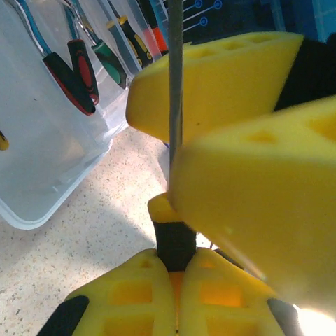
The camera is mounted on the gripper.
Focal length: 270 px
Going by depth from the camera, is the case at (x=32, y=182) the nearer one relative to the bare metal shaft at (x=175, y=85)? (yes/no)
No
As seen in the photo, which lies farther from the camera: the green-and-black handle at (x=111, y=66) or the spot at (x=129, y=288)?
The green-and-black handle at (x=111, y=66)
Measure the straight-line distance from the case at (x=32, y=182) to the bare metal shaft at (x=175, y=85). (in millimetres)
287 mm
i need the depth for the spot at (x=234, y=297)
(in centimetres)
6.7 cm
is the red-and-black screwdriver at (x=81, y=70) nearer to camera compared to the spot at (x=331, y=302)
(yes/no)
No
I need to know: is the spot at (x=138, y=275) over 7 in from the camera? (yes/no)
No
